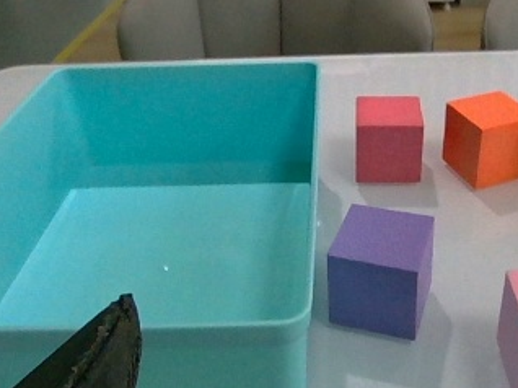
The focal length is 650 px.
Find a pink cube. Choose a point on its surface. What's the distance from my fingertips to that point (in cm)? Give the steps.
Where the fingertips would meet: pixel (385, 290), depth ≈ 10.2 cm
Pink cube: pixel (388, 142), depth ≈ 56.3 cm
Ahead = object depth − fingertip depth = 56.3 − 10.2 = 46.1 cm
Right of the fingertips ≈ 4.3 cm
Down from the fingertips ≈ -3.1 cm
Distance = √(ahead² + right² + down²) = √(46.1² + 4.3² + (-3.1)²) = 46.4 cm
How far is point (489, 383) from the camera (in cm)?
39.4
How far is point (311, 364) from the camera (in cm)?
41.1
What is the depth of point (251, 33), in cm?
106.6
